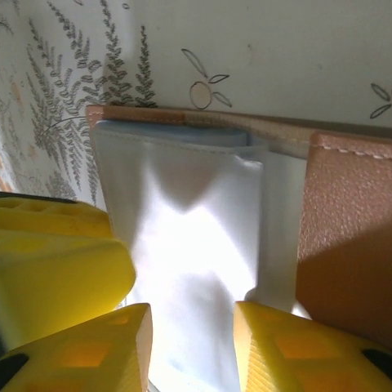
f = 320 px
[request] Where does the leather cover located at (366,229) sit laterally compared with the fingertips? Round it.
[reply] 0.03 meters right
